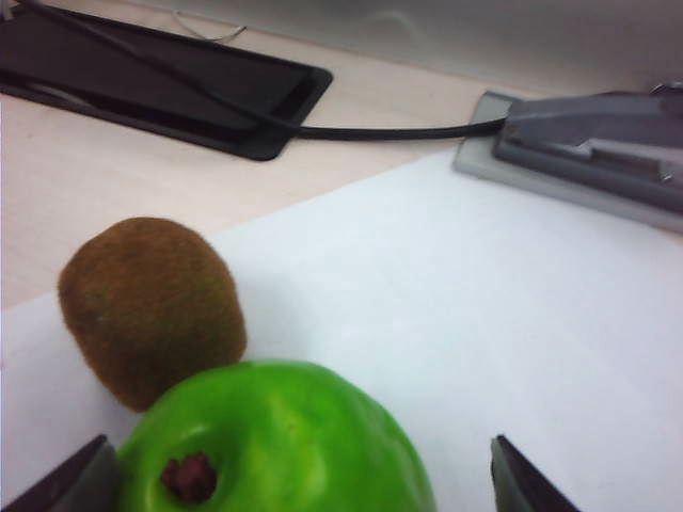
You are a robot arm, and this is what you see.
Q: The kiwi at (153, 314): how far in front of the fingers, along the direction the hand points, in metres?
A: It's 0.055 metres.
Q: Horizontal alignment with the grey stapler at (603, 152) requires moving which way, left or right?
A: The grey stapler at (603, 152)? right.
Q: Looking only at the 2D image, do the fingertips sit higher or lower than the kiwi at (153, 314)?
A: The fingertips are lower in the 2D image.
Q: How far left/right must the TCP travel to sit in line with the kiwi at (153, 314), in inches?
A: Around 2.1 inches to the left.
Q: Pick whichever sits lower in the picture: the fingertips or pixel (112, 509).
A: In the picture, pixel (112, 509) appears lower than the fingertips.
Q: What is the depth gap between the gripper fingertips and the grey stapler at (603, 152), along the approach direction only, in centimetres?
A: 20.0 centimetres more.
